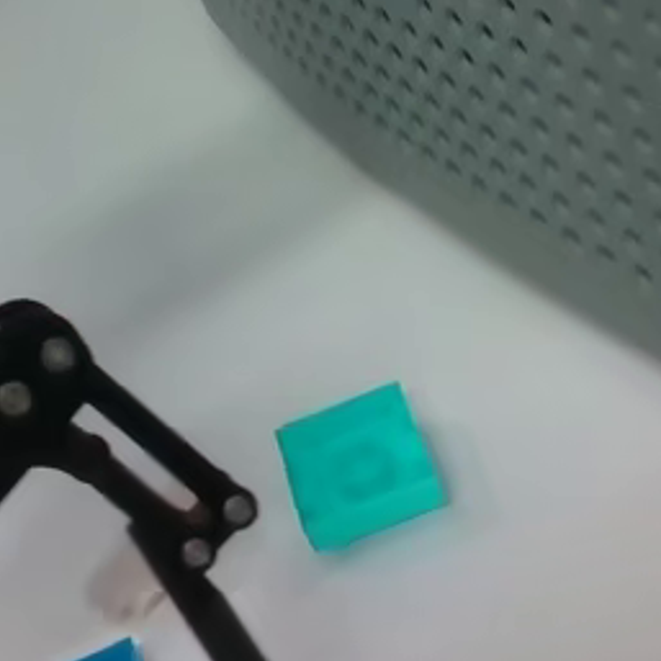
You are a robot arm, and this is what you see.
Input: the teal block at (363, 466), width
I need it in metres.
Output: ~0.033 metres
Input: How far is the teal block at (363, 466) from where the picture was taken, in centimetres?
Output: ~34.4 centimetres
